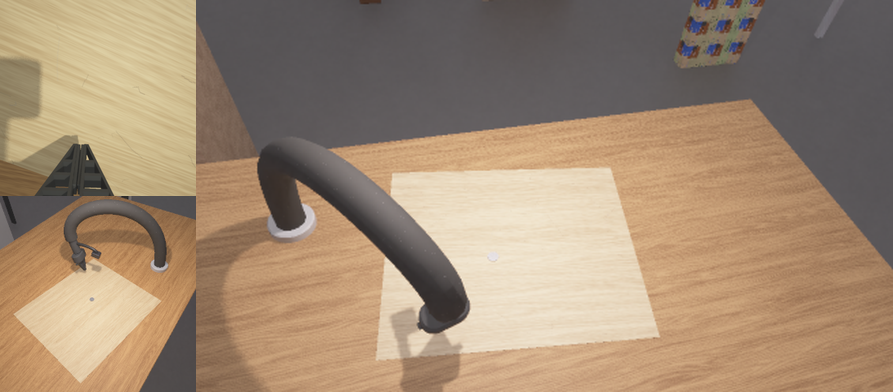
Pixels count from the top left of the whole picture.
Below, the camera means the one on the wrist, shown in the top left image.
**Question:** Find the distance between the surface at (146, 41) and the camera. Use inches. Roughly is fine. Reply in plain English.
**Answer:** From where the picture was taken, the surface at (146, 41) is about 5 inches away.

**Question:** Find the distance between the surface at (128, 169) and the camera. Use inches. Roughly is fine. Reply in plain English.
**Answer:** From where the picture was taken, the surface at (128, 169) is about 6 inches away.

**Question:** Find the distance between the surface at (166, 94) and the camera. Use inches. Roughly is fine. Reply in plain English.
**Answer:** From where the picture was taken, the surface at (166, 94) is about 6 inches away.

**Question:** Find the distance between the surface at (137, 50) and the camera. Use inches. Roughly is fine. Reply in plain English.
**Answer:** From where the picture was taken, the surface at (137, 50) is about 5 inches away.

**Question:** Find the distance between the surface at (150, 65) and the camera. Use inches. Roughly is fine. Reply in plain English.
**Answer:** From where the picture was taken, the surface at (150, 65) is about 5 inches away.

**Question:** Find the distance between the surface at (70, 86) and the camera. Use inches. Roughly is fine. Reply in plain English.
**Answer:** From where the picture was taken, the surface at (70, 86) is about 5 inches away.

